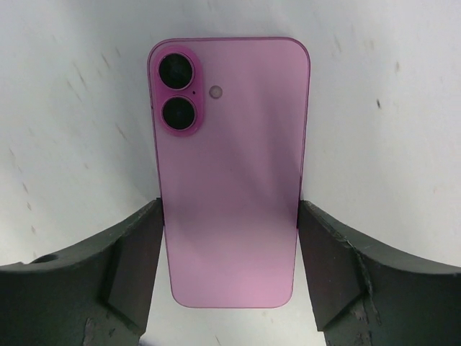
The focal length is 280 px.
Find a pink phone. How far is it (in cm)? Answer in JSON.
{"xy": [229, 96], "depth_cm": 12.4}
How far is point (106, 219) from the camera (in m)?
0.159
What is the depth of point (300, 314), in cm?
17.9
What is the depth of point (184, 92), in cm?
12.2
